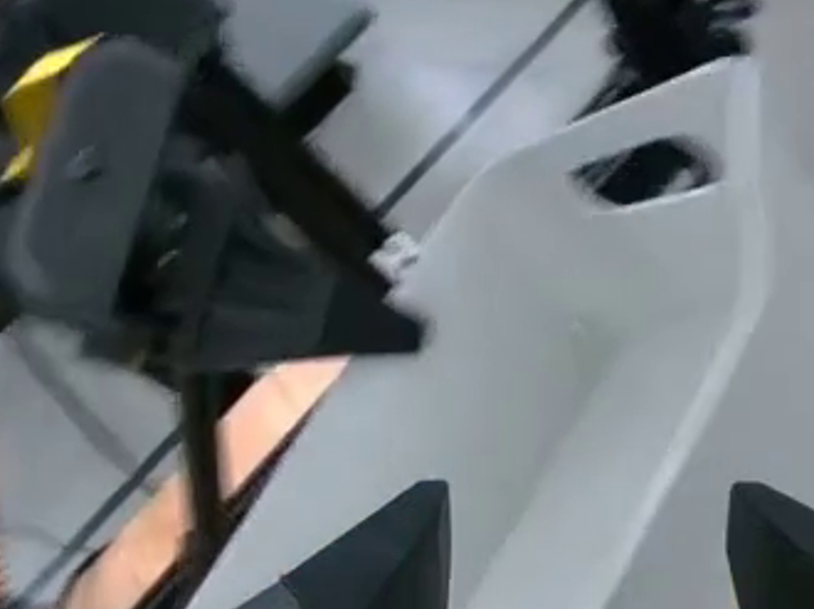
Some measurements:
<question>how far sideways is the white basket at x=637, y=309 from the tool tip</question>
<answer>Looks like 31 millimeters right.</answer>
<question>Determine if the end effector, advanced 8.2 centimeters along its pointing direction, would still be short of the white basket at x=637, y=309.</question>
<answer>yes</answer>
